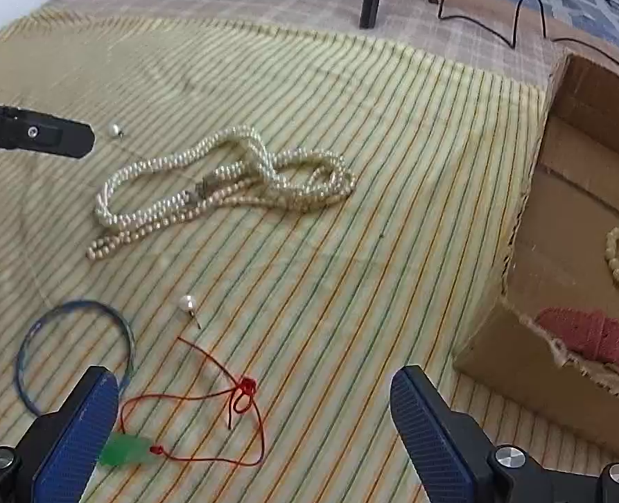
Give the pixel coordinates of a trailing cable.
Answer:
[516,25]

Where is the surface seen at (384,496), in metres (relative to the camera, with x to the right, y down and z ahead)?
(0.034, 0.101, 0.155)

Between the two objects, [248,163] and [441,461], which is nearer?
[441,461]

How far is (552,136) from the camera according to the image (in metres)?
0.280

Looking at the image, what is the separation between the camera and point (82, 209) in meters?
0.242

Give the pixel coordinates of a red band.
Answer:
[589, 338]

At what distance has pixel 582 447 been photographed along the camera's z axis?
0.161 m

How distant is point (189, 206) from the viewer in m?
0.236

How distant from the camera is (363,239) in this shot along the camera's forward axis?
22.9 cm

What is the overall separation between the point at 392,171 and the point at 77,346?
0.207 metres

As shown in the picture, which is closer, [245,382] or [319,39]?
[245,382]

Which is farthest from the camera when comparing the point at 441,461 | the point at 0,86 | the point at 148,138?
the point at 0,86

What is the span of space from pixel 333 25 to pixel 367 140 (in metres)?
0.186

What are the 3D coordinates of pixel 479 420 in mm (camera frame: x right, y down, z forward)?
(79, 76, 174)

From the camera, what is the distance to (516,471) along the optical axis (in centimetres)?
6.8

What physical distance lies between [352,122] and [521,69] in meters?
0.214

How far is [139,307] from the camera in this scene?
0.204m

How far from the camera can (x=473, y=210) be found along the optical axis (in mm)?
243

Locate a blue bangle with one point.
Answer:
[74, 355]

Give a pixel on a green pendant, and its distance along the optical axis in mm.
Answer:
(127, 452), 160 mm

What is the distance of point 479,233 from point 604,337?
0.110m
